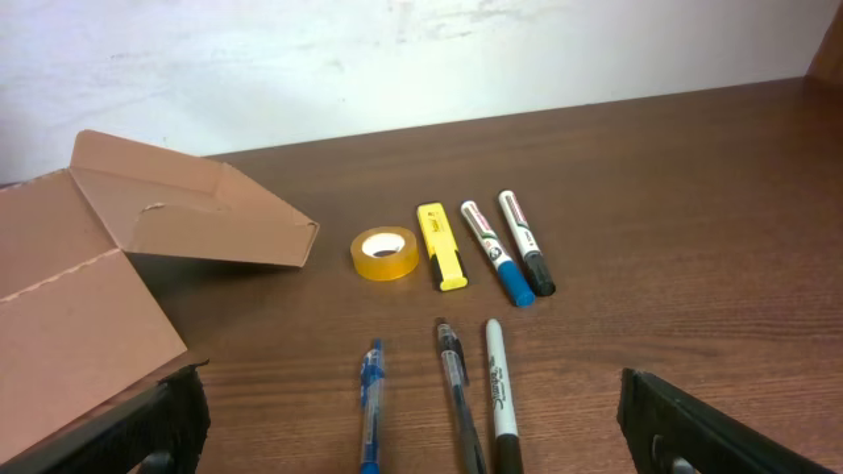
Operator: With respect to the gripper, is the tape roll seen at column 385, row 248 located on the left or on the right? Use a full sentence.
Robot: Relative to my fingers, the tape roll seen at column 385, row 248 is on my left.
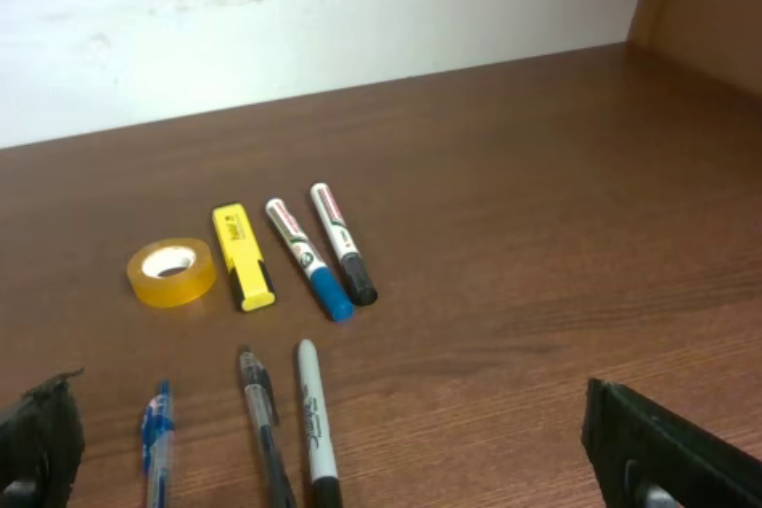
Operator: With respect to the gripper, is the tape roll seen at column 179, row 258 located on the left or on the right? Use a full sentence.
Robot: Relative to my fingers, the tape roll seen at column 179, row 258 is on my left.
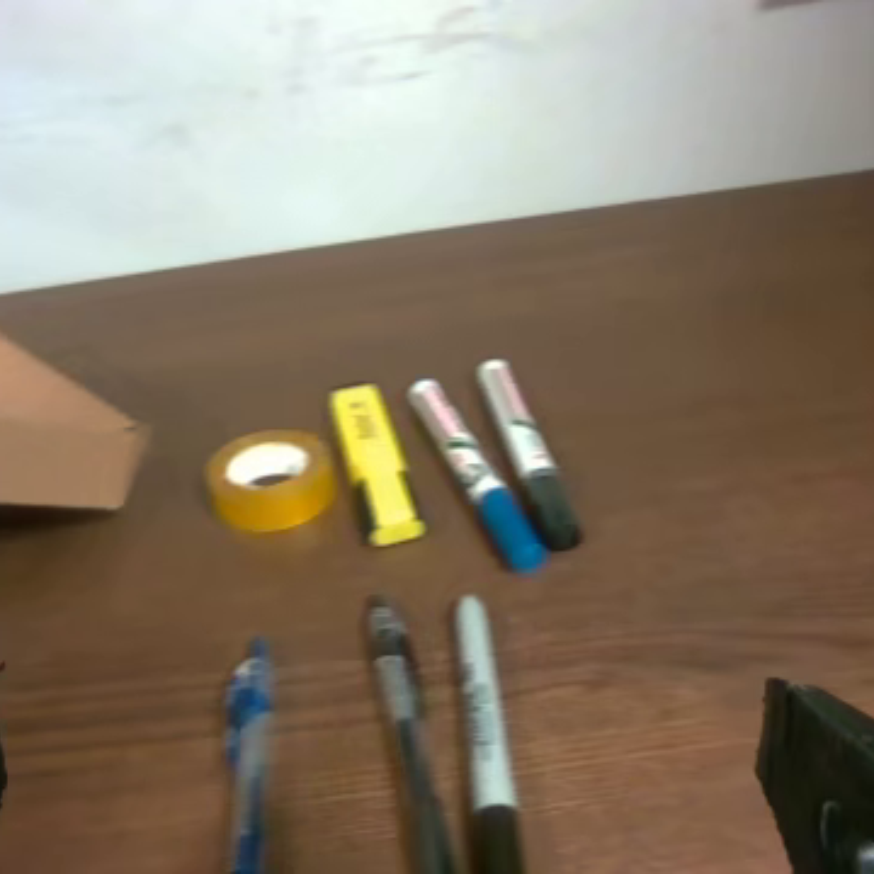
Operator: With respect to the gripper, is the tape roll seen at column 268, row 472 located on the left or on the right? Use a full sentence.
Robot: Relative to my fingers, the tape roll seen at column 268, row 472 is on my left.
